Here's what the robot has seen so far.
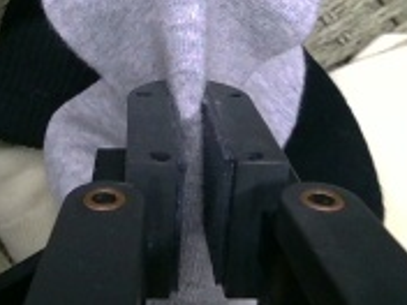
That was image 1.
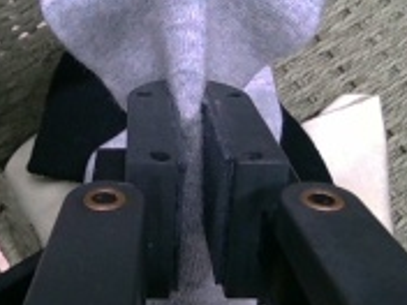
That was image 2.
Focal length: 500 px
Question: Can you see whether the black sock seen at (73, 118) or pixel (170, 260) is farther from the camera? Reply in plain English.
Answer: Measured from the camera, the farther of the black sock seen at (73, 118) and pixel (170, 260) is the black sock seen at (73, 118).

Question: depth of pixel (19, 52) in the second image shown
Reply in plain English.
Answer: The camera sees pixel (19, 52) in the second image shown at a depth of 24.9 cm.

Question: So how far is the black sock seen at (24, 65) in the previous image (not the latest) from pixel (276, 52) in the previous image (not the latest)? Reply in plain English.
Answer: Measured point to point, the black sock seen at (24, 65) in the previous image (not the latest) and pixel (276, 52) in the previous image (not the latest) are 8.9 cm apart.

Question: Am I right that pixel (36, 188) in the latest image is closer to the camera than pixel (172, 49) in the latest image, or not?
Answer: No

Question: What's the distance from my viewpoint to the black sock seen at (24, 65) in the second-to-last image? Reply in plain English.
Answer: Along the camera's viewing axis, the black sock seen at (24, 65) in the second-to-last image is 17.2 cm out.

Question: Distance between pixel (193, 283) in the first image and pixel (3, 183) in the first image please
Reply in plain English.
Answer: The actual distance between pixel (193, 283) in the first image and pixel (3, 183) in the first image is close to 9.8 cm.

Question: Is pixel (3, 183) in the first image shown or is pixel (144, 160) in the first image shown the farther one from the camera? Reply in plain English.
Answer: Of pixel (3, 183) in the first image shown and pixel (144, 160) in the first image shown, the more distant from the viewpoint is pixel (3, 183) in the first image shown.

